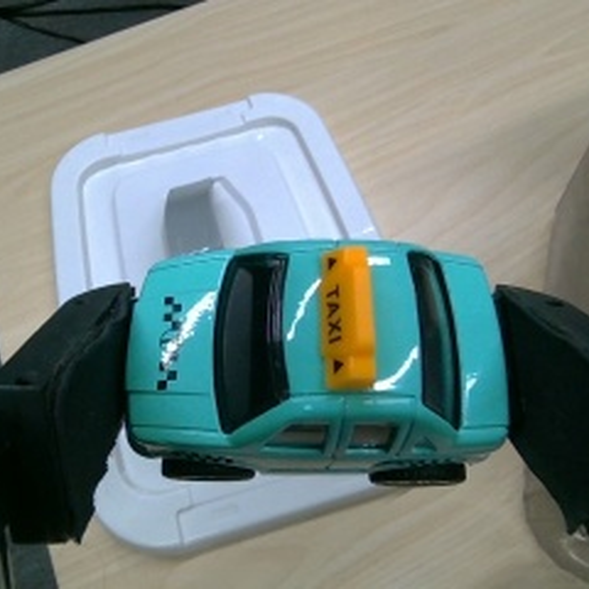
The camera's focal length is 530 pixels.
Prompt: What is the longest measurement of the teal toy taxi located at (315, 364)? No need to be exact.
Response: About 6 cm.

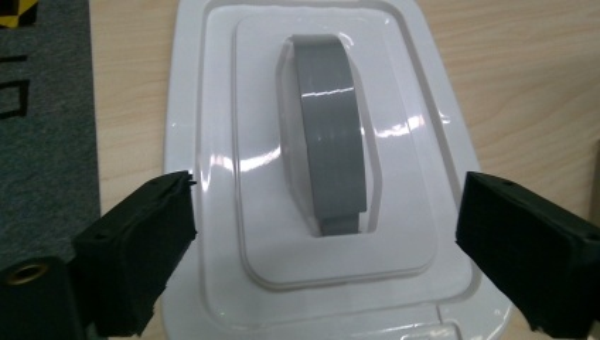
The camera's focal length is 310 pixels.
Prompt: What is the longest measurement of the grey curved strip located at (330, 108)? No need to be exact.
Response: About 10 cm.

